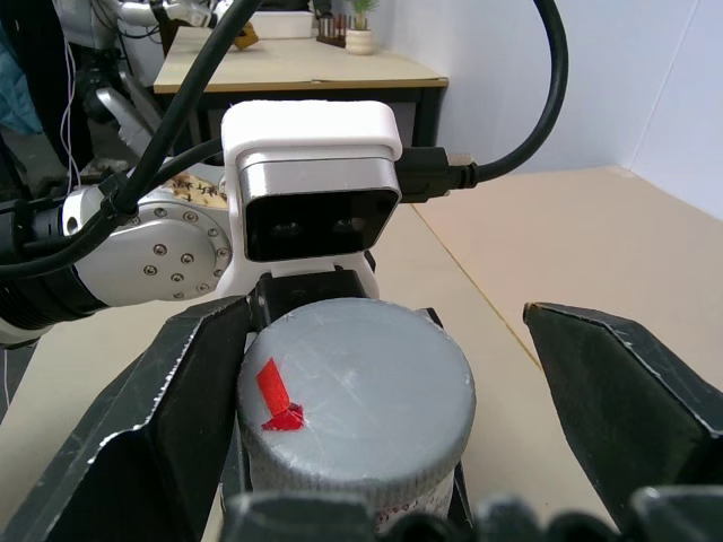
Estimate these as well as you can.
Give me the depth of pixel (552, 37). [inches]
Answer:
5.1 inches
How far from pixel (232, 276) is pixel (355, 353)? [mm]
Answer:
83 millimetres
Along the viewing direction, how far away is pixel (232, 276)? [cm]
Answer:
16.1 centimetres
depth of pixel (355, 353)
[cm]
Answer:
9.2 centimetres
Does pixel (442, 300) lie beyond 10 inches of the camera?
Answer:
Yes
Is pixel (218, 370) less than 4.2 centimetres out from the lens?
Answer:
No
